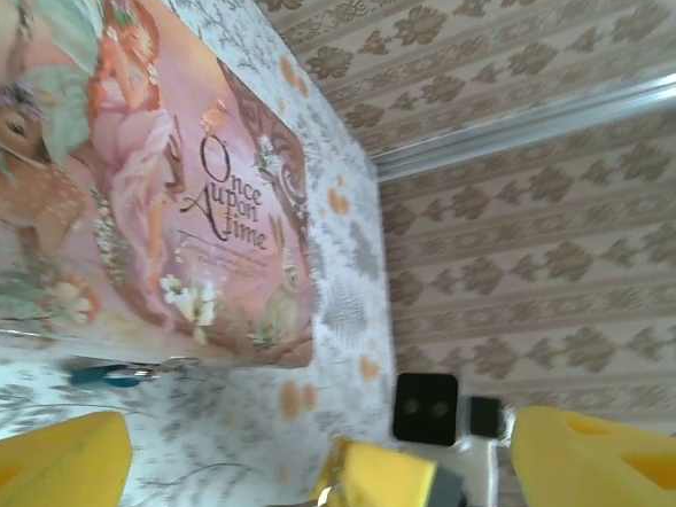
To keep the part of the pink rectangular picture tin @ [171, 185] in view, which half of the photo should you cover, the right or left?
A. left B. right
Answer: B. right
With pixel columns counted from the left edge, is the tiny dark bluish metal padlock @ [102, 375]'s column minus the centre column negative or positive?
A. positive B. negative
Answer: B. negative
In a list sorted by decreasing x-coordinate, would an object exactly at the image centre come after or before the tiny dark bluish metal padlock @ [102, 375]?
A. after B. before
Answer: B. before
